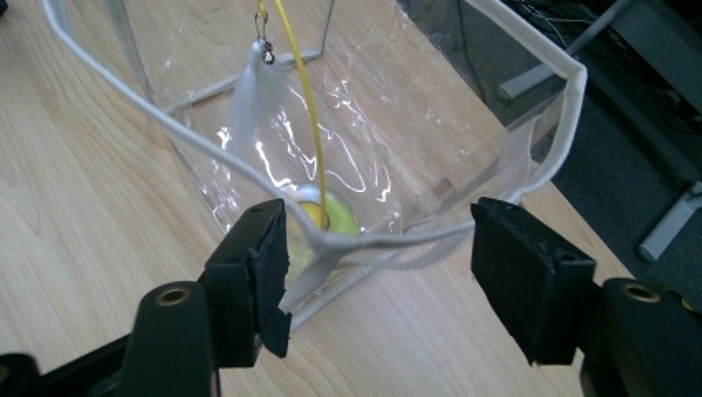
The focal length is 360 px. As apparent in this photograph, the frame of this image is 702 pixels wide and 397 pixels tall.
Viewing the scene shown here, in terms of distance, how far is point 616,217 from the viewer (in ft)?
4.37

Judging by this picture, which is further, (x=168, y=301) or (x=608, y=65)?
(x=608, y=65)

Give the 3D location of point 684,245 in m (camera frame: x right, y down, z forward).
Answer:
(1.273, 0.181, 1.362)

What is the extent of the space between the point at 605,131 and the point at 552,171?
1650 millimetres

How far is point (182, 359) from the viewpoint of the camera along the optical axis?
0.168 feet

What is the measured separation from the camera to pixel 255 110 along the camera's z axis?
14.94 inches

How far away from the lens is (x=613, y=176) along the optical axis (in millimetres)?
1405

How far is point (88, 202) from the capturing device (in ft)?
1.01

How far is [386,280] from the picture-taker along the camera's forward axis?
34.8 cm

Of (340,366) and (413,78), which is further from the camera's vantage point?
(413,78)

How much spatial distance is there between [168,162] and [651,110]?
2.02m

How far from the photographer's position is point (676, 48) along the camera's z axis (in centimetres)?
124.7

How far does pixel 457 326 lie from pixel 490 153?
0.21 metres

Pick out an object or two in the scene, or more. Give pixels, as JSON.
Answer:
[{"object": "yellow cord", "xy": [308, 96]}]

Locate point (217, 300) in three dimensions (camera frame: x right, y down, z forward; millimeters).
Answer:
(-25, 20, 69)

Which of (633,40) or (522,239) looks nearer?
(522,239)

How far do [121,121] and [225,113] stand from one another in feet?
0.31

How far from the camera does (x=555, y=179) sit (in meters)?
1.33
